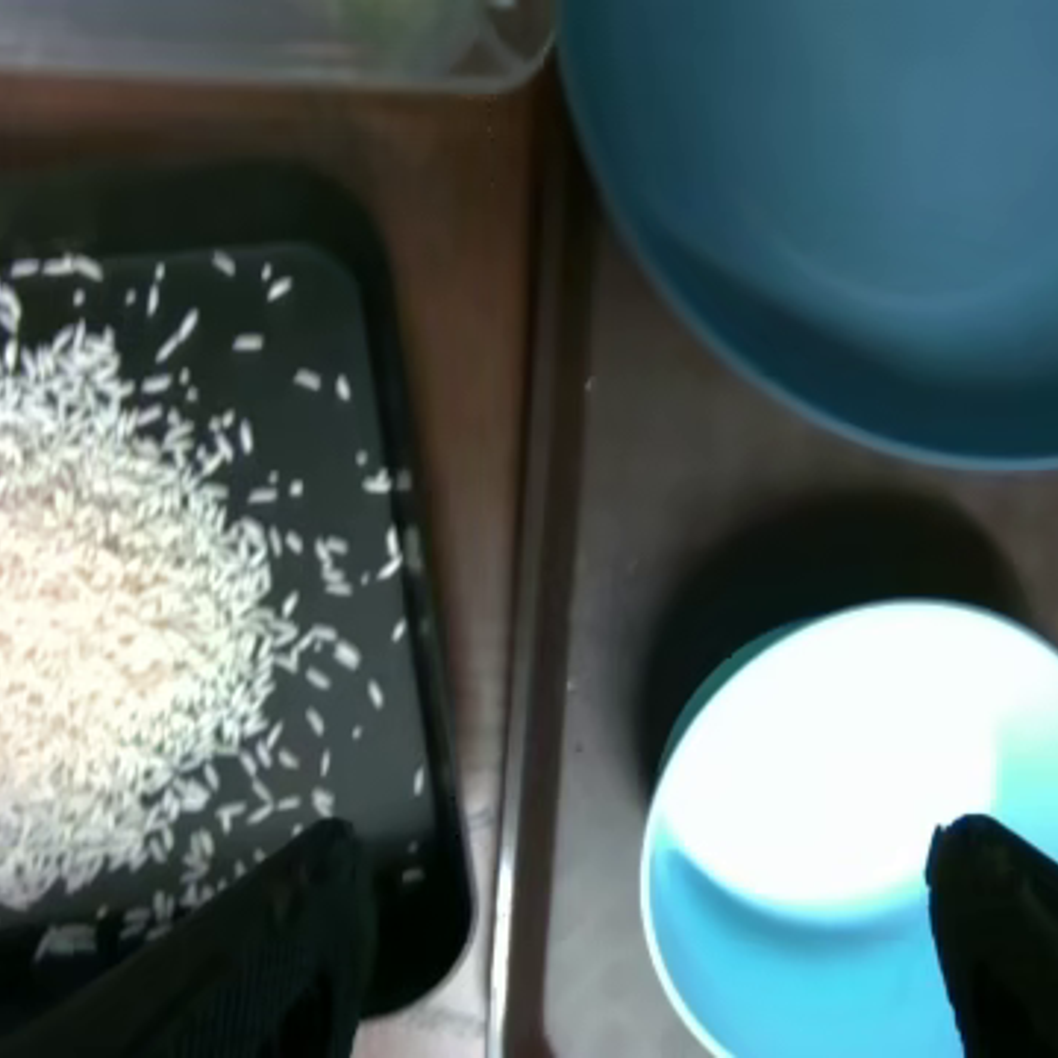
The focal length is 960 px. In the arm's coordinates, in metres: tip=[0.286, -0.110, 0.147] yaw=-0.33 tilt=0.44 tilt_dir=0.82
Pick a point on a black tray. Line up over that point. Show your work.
Black tray: at (257, 210)
Going straight down, the gripper lands at: (529, 625)
Error right in the picture ≈ -0.065 m
Error up in the picture ≈ 0.100 m
Picture right, in the arm's axes = (cos(yaw), sin(yaw)) = (cos(-0.33), sin(-0.33)) = (0.946, -0.324)
Picture up, in the arm's axes = (-sin(yaw), cos(yaw)) = (0.324, 0.946)
Move = error right × picture right + error up × picture up = -0.065 × (0.946, -0.324) + 0.100 × (0.324, 0.946) = (-0.029, 0.116) m
New position = tip + move = (0.286, -0.110) + (-0.029, 0.116) = (0.257, 0.006) m
Distance to move = √((-0.029)² + 0.116²) = 0.120 m
Lined up already (within 0.02 m)? 0.120 ≥ 0.02, so no
